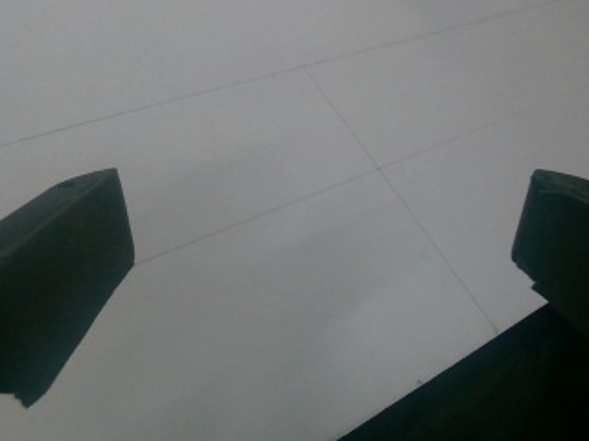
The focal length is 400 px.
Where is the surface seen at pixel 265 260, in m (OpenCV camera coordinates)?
(-0.014, 0.019, 0.196)

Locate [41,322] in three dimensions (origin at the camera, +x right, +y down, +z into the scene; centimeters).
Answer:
(-4.2, 1.7, 6.5)

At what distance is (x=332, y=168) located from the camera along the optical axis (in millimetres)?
231

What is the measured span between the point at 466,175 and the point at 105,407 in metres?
0.223

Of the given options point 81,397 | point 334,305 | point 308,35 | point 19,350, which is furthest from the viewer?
point 308,35

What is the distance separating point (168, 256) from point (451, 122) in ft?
0.649

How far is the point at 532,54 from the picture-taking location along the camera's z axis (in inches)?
12.40

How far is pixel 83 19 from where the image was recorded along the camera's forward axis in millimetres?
262

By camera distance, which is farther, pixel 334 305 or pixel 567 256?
pixel 334 305

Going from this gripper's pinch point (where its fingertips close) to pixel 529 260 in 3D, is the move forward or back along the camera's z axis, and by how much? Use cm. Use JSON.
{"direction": "back", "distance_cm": 2.7}

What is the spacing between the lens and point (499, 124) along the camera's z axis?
10.62 inches

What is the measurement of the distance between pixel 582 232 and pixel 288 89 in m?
0.216

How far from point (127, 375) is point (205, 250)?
0.063 m

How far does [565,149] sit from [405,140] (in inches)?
4.50

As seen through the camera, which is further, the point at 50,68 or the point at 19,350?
the point at 50,68

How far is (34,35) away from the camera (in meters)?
0.248

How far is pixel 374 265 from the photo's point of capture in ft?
0.669

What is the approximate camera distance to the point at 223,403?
0.532ft

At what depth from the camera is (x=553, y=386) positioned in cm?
18.4

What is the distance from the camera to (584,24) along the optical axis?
34.6cm

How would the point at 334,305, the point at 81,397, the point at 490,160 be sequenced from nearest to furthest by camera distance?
the point at 81,397
the point at 334,305
the point at 490,160

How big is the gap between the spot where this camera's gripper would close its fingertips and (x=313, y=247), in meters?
0.098

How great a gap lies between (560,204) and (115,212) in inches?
3.48

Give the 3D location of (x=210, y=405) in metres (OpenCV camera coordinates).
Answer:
(-0.034, 0.075, 0.161)

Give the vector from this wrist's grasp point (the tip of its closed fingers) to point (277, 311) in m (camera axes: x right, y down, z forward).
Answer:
(-0.013, 0.047, 0.077)

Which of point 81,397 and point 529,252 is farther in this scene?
point 81,397

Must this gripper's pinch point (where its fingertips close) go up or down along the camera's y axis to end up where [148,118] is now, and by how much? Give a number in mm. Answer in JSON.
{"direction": "up", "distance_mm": 54}
